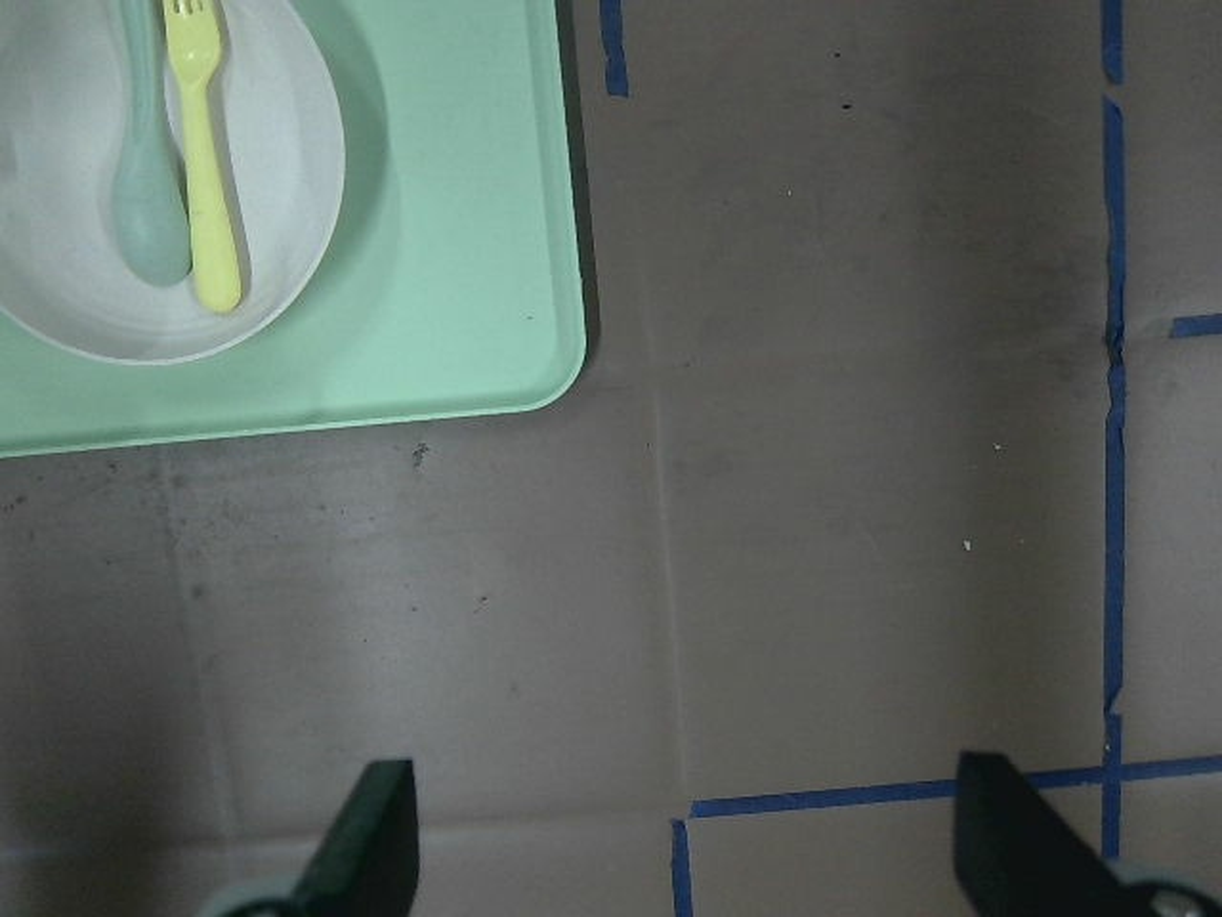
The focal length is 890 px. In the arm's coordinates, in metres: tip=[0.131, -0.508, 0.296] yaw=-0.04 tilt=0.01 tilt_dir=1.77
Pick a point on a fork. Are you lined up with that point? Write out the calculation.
Fork: at (193, 27)
Going straight down, the gripper lands at: (642, 514)
Error right in the image ≈ -0.203 m
Error up in the image ≈ 0.236 m
Image right, in the arm's axes = (cos(yaw), sin(yaw)) = (cos(-0.04), sin(-0.04)) = (0.999, -0.040)
Image up, in the arm's axes = (-sin(yaw), cos(yaw)) = (0.040, 0.999)
Move = error right * image right + error up * image up = -0.203 * (0.999, -0.040) + 0.236 * (0.040, 0.999) = (-0.193, 0.244) m
New position = tip + move = (0.131, -0.508) + (-0.193, 0.244) = (-0.062, -0.264) m
Length of the move = sqrt((-0.193)^2 + 0.244^2) = 0.311 m
Lined up (within 0.02 m)? 0.311 >= 0.02, so no
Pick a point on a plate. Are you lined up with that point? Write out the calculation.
Plate: at (69, 291)
Going straight down, the gripper lands at: (642, 514)
Error right in the image ≈ -0.280 m
Error up in the image ≈ 0.119 m
Image right, in the arm's axes = (cos(yaw), sin(yaw)) = (cos(-0.04), sin(-0.04)) = (0.999, -0.040)
Image up, in the arm's axes = (-sin(yaw), cos(yaw)) = (0.040, 0.999)
Move = error right * image right + error up * image up = -0.280 * (0.999, -0.040) + 0.119 * (0.040, 0.999) = (-0.275, 0.130) m
New position = tip + move = (0.131, -0.508) + (-0.275, 0.130) = (-0.144, -0.378) m
Length of the move = sqrt((-0.275)^2 + 0.130^2) = 0.304 m
Lined up (within 0.02 m)? 0.304 >= 0.02, so no
